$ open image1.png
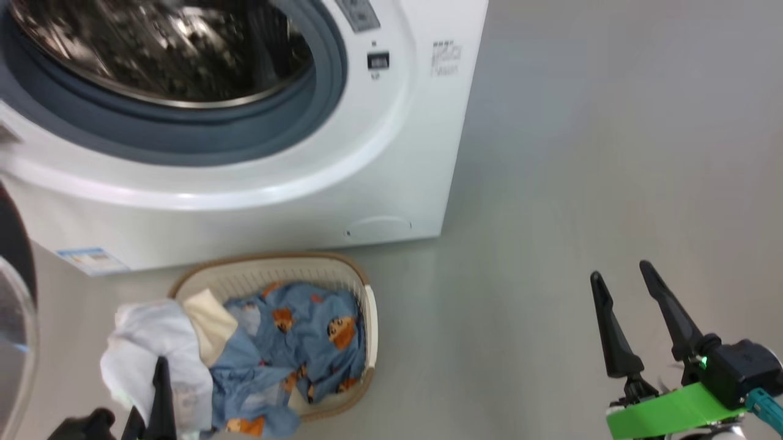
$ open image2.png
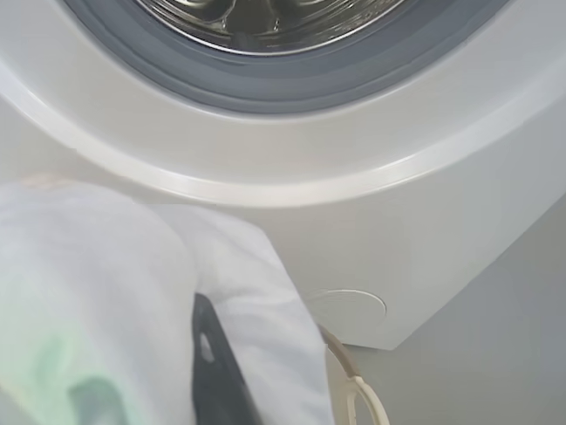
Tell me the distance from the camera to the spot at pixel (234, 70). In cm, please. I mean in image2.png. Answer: 31.4 centimetres.
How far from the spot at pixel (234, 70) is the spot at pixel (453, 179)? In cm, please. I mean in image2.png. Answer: 19.4 centimetres.
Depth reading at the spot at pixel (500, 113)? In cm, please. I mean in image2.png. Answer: 34.7 centimetres.
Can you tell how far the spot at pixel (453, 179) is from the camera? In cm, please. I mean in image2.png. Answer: 37.5 centimetres.
